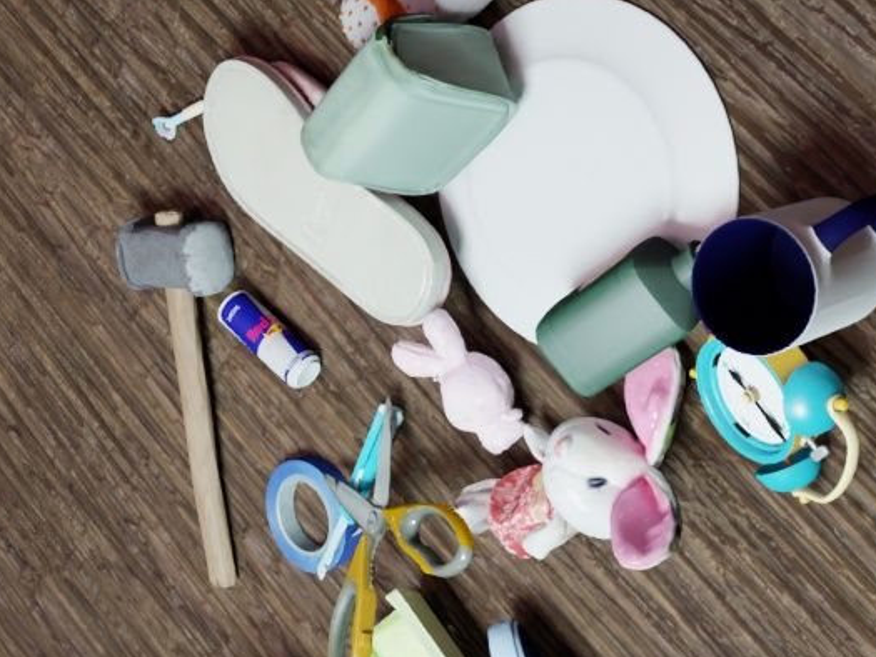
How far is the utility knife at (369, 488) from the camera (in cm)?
118.9
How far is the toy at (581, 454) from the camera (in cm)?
102.1
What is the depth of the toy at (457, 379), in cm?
108.0
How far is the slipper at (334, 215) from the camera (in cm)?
113.0
